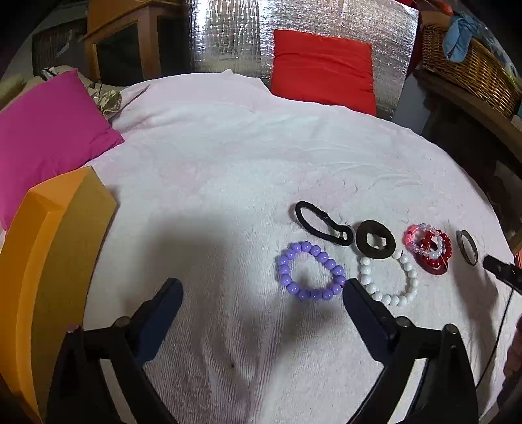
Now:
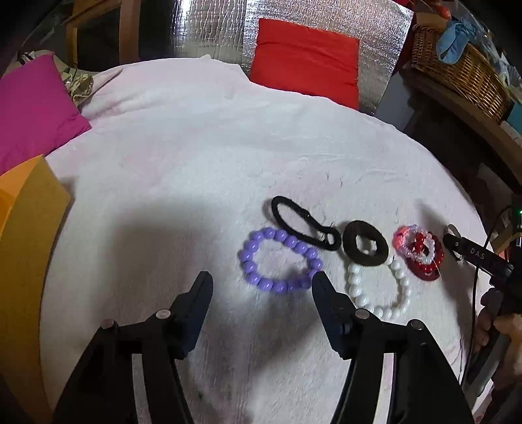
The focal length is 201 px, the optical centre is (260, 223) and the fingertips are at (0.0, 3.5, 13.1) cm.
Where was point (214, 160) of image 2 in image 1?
[243, 172]
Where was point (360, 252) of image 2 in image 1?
[370, 247]
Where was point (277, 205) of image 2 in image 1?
[300, 208]
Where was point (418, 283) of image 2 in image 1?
[425, 276]
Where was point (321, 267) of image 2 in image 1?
[338, 262]
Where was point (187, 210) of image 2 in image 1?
[223, 215]
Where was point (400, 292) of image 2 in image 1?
[408, 283]
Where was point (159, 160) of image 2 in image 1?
[195, 172]
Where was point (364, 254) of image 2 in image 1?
[375, 249]
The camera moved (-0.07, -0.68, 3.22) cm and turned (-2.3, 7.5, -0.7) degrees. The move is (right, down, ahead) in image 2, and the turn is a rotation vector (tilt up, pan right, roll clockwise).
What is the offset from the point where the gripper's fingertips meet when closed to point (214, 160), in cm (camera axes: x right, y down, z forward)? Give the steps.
Match in image 1: (243, 172)
Lens distortion: small
Corrected for the turn = (243, 172) rotated by (2.3, -7.5, 0.7) degrees = (216, 162)
Disparity in x = 216 − 214 = 2 px, too small to triangulate
Depth ≈ 20.4 cm
Right of the camera ≈ -5.0 cm
Down from the camera ≈ -6.8 cm
Offset = (right, down, depth) − fingertips = (-5.0, -6.8, 20.4) − (0.0, 3.5, 13.1) = (-5.0, -10.3, 7.3) cm
If I closed now, would that point be between the fingertips? no
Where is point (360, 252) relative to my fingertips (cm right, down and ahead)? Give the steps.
Match in image 1: (370, 247)
Lens distortion: too large to triangulate
Depth ≈ 14.0 cm
Right of the camera ≈ 7.7 cm
Down from the camera ≈ 2.2 cm
Offset = (right, down, depth) − fingertips = (7.7, 2.2, 14.0) − (0.0, 3.5, 13.1) = (7.7, -1.3, 0.9) cm
If I closed now, would that point be between the fingertips? no
